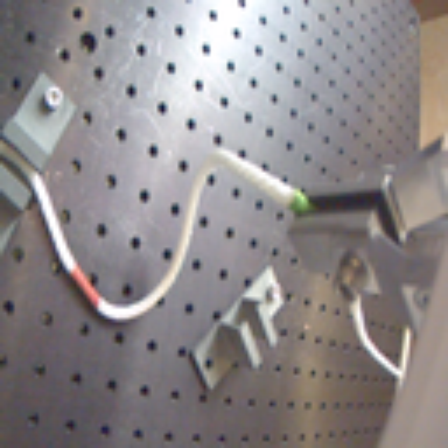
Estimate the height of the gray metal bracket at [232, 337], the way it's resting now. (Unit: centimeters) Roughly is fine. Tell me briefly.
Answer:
As it sits, the gray metal bracket at [232, 337] is 3 cm tall.
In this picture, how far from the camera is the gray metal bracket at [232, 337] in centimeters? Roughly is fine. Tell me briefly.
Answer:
In camera coordinates, the gray metal bracket at [232, 337] has a depth of 27 cm.
